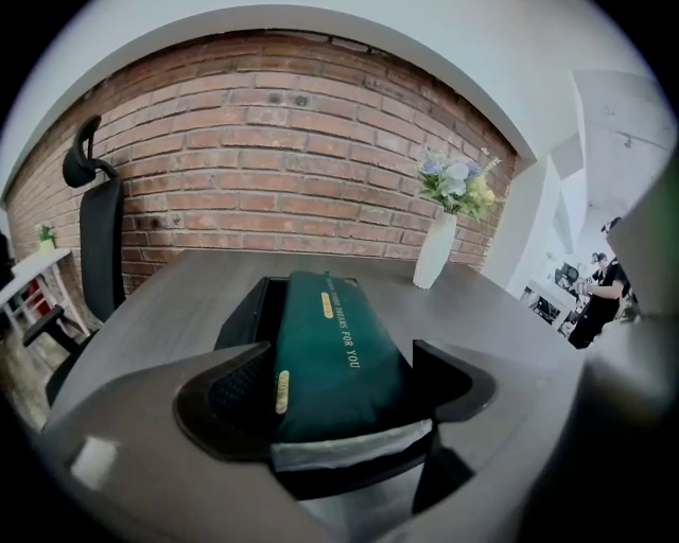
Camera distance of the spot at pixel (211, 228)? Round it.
approximately 39 centimeters
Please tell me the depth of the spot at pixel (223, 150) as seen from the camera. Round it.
approximately 31 centimeters
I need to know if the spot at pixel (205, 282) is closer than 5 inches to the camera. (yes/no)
no
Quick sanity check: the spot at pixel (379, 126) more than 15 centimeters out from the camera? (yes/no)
yes
